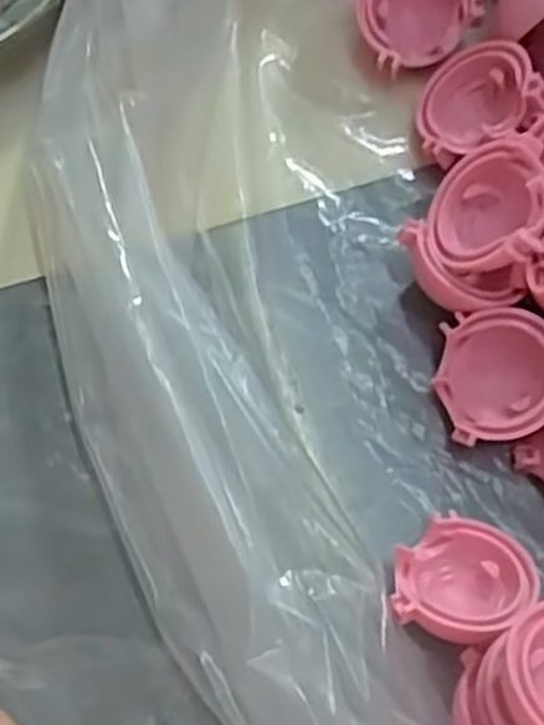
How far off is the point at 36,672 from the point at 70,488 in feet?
0.138

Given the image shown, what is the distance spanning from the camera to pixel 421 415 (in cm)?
22.0

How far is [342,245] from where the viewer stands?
0.233 m

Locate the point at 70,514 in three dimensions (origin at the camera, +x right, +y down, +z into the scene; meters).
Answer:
(-0.047, 0.035, 0.208)

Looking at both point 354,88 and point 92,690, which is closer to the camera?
point 92,690

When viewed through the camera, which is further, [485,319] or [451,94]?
[451,94]

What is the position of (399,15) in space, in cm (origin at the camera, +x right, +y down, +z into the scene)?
(3.3, -9.1, 24.9)

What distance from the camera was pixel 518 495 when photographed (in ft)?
0.698

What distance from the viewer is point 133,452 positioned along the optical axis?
19.8cm

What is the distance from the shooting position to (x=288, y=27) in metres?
0.255

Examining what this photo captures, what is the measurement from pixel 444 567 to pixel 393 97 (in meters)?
0.124

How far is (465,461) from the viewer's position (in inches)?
8.48

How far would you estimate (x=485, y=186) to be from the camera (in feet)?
0.707

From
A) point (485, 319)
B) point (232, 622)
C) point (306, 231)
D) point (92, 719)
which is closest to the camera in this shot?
point (232, 622)

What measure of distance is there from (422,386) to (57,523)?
93mm

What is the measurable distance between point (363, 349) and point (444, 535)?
50 mm

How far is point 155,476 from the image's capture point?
0.191 m

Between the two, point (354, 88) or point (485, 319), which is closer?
point (485, 319)

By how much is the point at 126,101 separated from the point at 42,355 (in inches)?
2.50

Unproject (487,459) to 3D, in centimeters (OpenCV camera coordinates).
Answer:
(5.1, 2.3, 21.6)

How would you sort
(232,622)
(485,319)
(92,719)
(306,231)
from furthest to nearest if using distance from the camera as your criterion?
(306,231) → (485,319) → (92,719) → (232,622)

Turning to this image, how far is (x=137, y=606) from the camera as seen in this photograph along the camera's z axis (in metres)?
0.201
